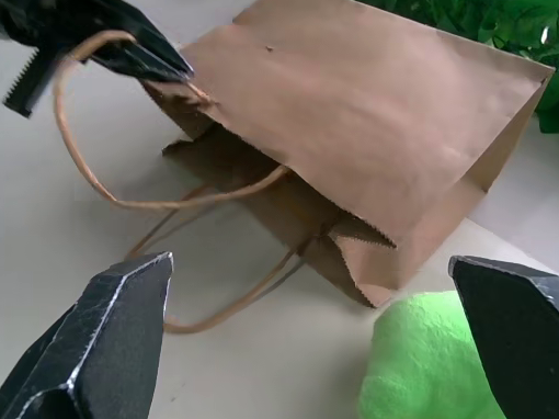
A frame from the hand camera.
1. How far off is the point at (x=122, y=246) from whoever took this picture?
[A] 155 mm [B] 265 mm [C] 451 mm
[B]
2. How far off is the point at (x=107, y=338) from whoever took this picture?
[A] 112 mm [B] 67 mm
[B]
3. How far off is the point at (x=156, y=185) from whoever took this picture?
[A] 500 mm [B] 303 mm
[B]
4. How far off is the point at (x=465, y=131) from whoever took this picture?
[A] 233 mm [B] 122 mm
[A]
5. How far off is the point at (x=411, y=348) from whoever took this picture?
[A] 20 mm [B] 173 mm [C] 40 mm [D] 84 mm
[B]
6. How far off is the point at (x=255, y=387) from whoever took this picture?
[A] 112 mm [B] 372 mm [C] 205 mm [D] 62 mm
[C]
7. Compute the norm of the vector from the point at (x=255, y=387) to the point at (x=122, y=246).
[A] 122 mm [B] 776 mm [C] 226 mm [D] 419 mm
[A]
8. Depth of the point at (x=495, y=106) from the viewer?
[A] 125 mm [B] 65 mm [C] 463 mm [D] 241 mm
[D]
